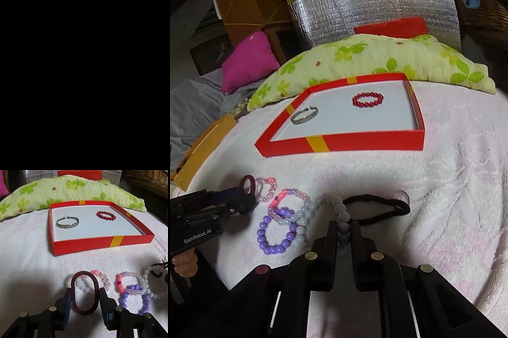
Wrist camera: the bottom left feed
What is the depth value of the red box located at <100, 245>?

Looks like 19.0 centimetres.

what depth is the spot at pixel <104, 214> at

Looks like 31.9 centimetres.

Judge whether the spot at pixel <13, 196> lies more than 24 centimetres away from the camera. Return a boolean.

True

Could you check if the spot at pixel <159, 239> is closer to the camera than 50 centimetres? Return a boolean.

True

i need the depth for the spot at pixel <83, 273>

12.8 centimetres.

